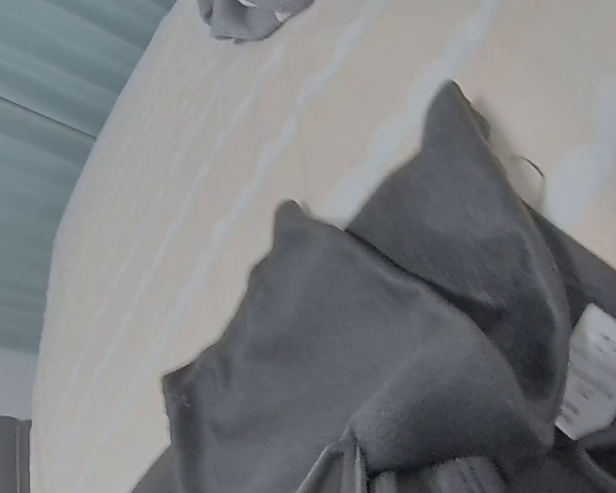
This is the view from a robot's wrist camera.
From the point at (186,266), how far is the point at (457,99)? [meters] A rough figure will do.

0.22 meters

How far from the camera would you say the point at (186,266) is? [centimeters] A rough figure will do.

27 centimeters

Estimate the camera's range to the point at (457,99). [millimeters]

116 millimeters

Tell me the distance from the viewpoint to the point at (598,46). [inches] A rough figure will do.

4 inches

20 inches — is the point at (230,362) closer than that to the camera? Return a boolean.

true

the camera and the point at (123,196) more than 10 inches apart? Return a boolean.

true

